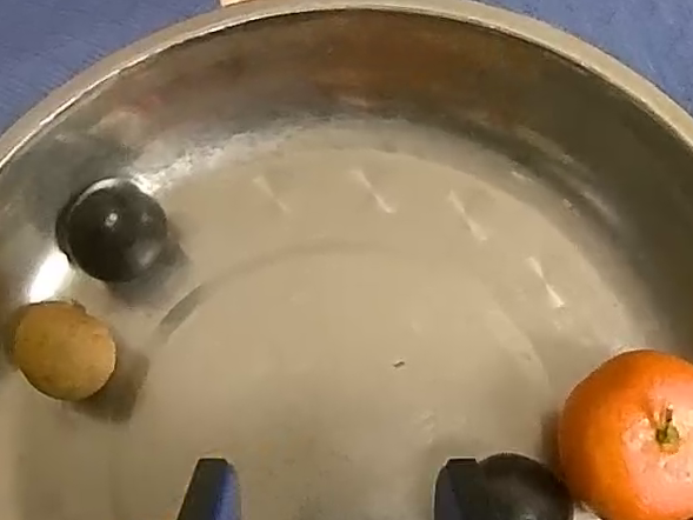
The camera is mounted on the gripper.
1. If the arm reached for the image centre instead of the dark plum, which way would it be off from the dark plum, right or left?
right
2. Which of the brown kiwi or the dark plum would a wiper moving upward from the image's bottom border reach sooner?
the brown kiwi
